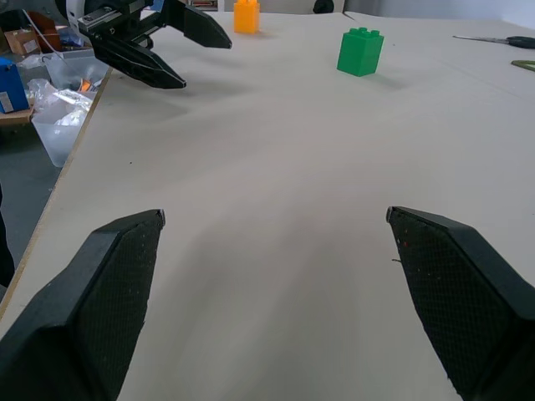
**Question:** Left or right: which direction should I push the green cube near (360, 52) to close its gap with the photo's centre line?
**Answer:** Left.

**Question:** If someone who confuses left with right were asked to point at the object on the right here, which would they point at, the orange-yellow cube near (246, 14) or the green cube near (360, 52)?
**Answer:** The orange-yellow cube.

